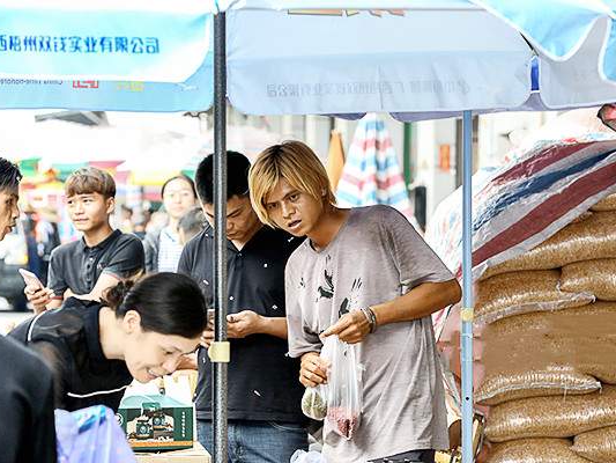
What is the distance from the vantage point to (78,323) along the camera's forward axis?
573cm

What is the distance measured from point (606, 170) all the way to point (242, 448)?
2234mm

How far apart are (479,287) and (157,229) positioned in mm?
11136

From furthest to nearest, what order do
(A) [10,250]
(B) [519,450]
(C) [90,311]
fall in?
(A) [10,250] → (B) [519,450] → (C) [90,311]

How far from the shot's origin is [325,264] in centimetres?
752

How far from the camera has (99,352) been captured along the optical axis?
18.8 feet

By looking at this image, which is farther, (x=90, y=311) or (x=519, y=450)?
(x=519, y=450)

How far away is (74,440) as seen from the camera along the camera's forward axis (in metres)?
5.15

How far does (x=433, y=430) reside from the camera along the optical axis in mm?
7408

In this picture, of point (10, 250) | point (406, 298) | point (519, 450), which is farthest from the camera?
point (10, 250)

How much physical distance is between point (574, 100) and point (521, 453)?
2.46 m

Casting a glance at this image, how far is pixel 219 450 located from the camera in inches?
264

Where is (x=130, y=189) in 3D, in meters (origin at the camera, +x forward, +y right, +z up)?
(39.83, -3.43, 0.81)

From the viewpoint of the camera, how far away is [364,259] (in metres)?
7.39

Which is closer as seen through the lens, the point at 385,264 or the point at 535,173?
the point at 385,264

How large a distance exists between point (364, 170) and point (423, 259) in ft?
37.0

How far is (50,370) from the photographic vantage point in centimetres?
434

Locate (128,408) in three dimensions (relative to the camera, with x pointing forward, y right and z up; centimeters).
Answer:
(747, -65, -64)

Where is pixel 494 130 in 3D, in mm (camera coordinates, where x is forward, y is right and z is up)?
(29637, 2669, 1450)

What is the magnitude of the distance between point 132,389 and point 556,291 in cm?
193

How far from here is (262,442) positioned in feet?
26.3

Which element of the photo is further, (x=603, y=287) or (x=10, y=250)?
(x=10, y=250)

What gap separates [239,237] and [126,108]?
0.77 m
